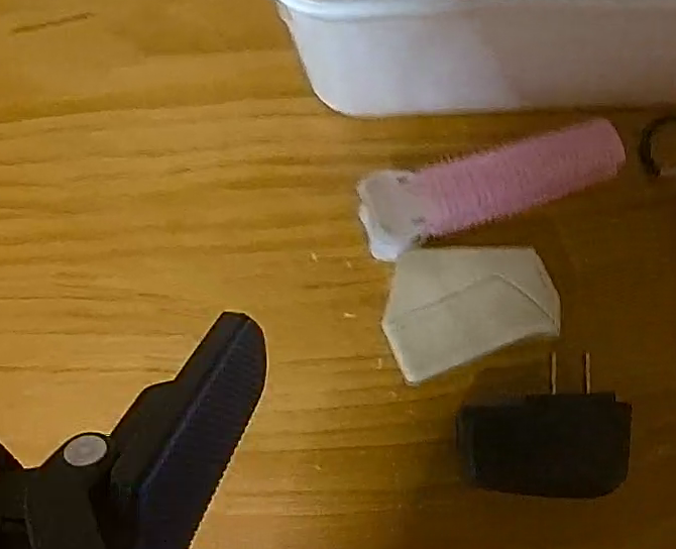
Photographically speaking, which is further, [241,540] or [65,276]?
[65,276]

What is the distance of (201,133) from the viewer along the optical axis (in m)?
0.25

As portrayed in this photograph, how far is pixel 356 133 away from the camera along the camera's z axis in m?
0.25

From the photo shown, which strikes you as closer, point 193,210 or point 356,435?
point 356,435

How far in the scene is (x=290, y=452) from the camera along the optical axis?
0.720 ft

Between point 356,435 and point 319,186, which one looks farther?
point 319,186

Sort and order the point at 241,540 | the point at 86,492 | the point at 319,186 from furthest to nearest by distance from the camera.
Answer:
the point at 319,186
the point at 241,540
the point at 86,492

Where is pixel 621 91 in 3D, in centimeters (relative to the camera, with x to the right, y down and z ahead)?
(11.2, -7.2, 22.1)

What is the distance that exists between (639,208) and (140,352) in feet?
0.68

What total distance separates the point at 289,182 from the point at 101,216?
8.2cm

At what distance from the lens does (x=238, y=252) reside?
23.8cm

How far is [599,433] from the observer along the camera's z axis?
7.41 inches

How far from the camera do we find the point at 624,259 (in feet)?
0.73

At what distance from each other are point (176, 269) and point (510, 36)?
151 mm

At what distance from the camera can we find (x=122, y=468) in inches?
3.24

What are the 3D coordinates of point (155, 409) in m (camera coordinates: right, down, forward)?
(-0.029, 0.022, 0.093)

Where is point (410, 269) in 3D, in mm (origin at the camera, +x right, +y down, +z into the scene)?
(24, -2, 208)

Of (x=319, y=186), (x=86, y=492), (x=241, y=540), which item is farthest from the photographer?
(x=319, y=186)

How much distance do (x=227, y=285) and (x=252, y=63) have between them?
9.7 centimetres

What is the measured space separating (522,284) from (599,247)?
49mm

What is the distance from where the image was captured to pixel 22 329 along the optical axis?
23.8cm

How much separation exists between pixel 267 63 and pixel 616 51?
146 millimetres

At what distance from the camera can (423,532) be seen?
209mm
